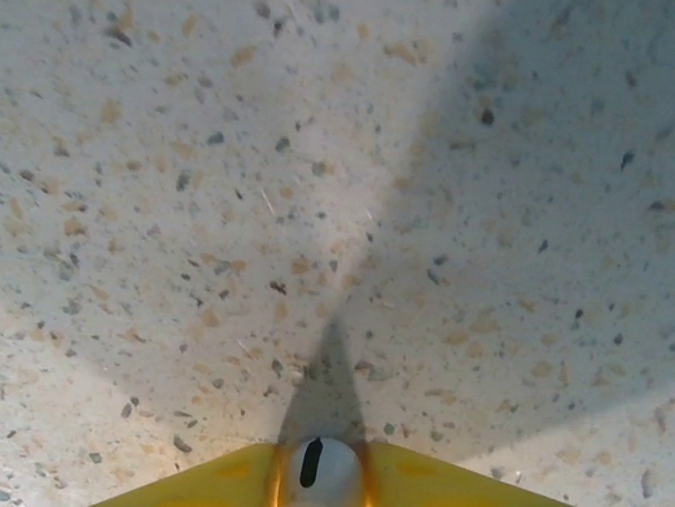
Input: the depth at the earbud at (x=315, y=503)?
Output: Approximately 8.0 centimeters.
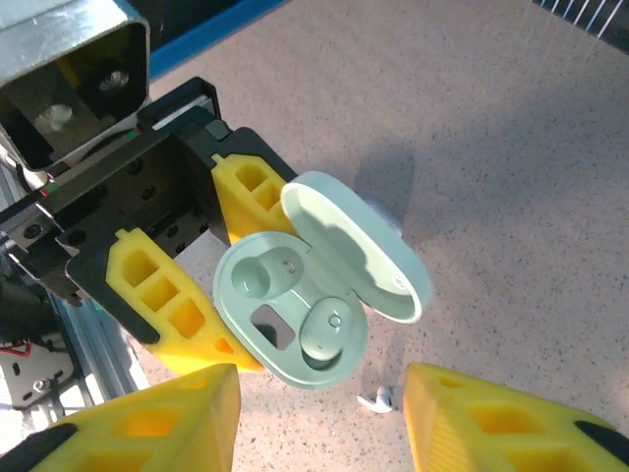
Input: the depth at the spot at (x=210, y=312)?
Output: Approximately 12.8 centimeters.
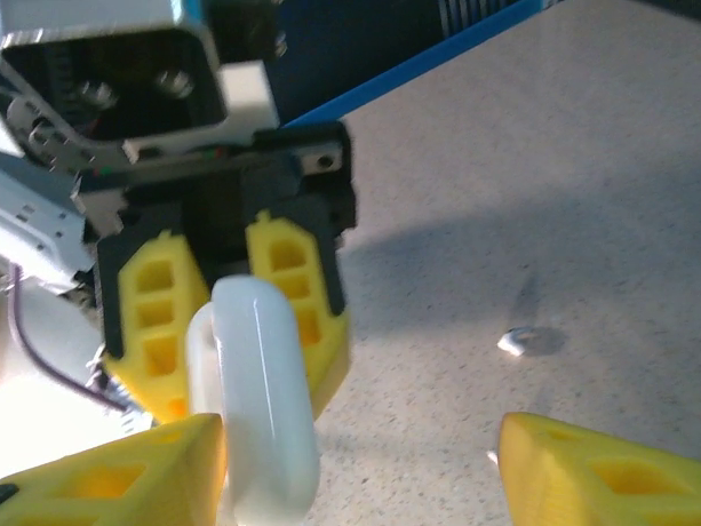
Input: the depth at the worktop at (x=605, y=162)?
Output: Approximately 49.8 centimeters.
